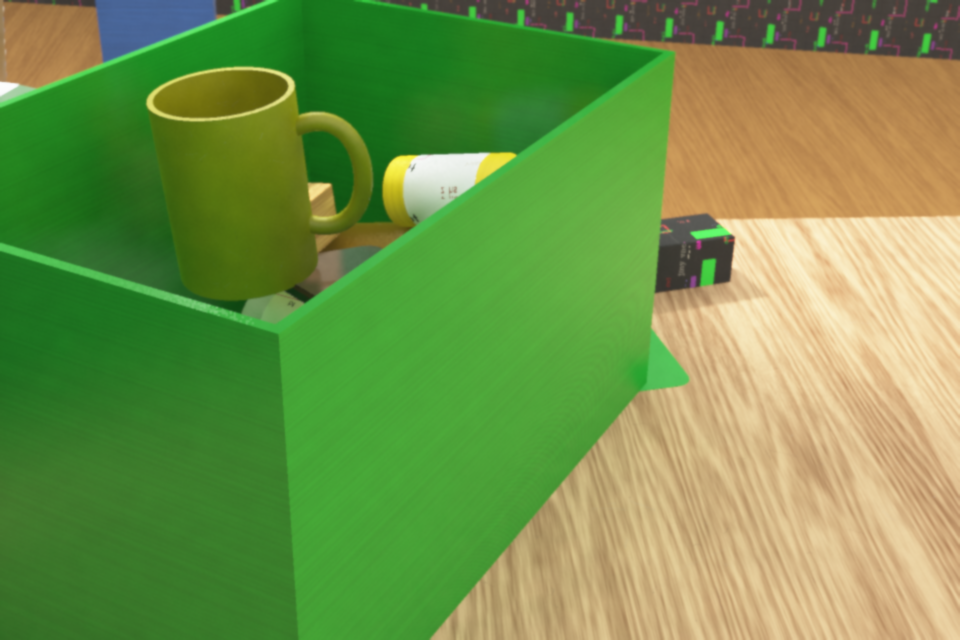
Camera distance of point x=640, y=254 (centimeters)? Roughly is fine. Return JSON. -> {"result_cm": 79}
Are the camera and the mug near x=245, y=180 separated by more than 40 cm? Return JSON. -> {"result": true}
Give me the range from the camera to point x=314, y=261. (Unit: centimeters) Roughly is fine. Return JSON. -> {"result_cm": 75}
Please tell me the depth of point x=437, y=172 as seen from the camera. (Unit: centimeters) Roughly is fine. Return JSON. -> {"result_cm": 78}
Point x=83, y=348 is how far from the camera (centimeters)? Roughly is fine. Return JSON. -> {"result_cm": 52}
I'd like to know the distance between point x=500, y=543 and the mug near x=245, y=180. (Unit: centimeters) Roughly is fine. Return JSON. -> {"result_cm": 23}
